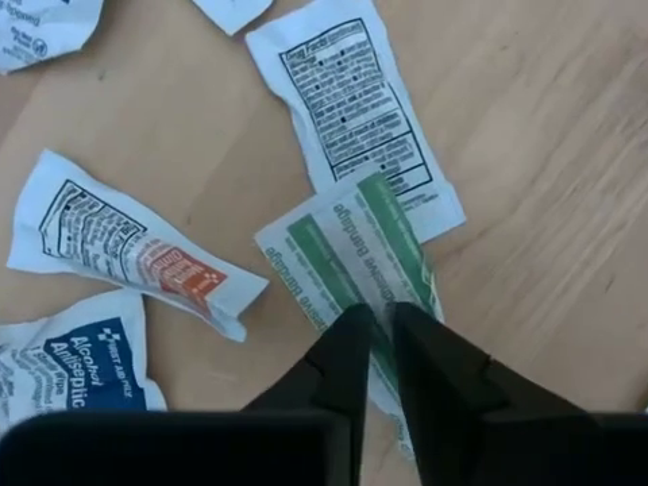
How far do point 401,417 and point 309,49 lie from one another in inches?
3.42

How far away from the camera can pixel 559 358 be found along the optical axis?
102 millimetres

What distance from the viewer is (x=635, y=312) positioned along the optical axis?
101 mm

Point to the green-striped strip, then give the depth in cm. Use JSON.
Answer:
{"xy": [354, 250], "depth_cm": 9.8}

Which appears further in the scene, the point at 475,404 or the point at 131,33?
the point at 131,33

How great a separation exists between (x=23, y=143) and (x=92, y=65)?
0.024m

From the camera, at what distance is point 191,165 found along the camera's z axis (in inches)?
3.92

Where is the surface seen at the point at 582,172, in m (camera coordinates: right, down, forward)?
(0.059, -0.016, 0.098)

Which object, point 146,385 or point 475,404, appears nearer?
point 475,404

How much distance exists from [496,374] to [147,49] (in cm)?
9.6

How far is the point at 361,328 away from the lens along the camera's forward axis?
8.8 cm

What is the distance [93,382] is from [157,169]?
0.052 meters

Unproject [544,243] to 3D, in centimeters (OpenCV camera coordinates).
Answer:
(5.1, 0.0, 10.0)

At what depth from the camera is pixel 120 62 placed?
3.86 inches

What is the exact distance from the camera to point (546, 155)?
0.322 ft

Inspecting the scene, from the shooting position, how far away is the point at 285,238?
0.100 meters

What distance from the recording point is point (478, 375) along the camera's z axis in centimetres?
6.6
